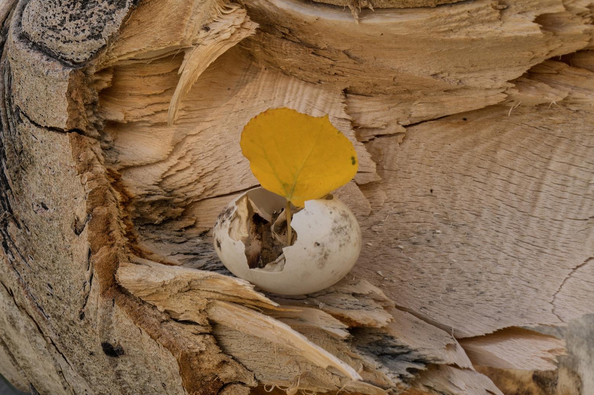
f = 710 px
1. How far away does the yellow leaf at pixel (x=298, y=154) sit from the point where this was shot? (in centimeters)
26.9
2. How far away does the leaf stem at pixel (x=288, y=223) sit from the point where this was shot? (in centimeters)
27.3
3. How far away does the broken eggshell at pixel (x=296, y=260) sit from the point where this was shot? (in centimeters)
26.5
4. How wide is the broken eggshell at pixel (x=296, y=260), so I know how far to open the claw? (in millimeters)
37
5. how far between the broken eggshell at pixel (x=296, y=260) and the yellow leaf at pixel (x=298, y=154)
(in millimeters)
40
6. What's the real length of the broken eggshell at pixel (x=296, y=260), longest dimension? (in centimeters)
5.7
